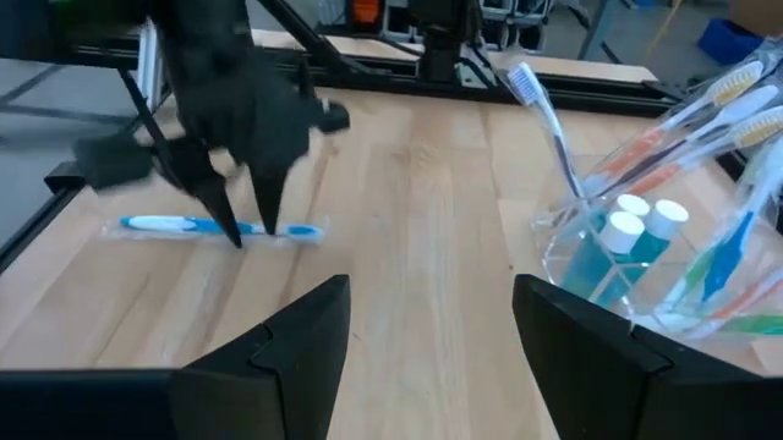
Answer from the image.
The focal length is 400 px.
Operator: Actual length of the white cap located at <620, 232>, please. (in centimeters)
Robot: ~2.9 centimeters.
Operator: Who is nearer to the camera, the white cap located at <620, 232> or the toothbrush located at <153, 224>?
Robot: The white cap.
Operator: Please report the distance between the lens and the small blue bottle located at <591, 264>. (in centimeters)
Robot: ~30.6 centimeters.
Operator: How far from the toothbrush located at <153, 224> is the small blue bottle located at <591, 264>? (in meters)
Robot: ~0.378 meters.
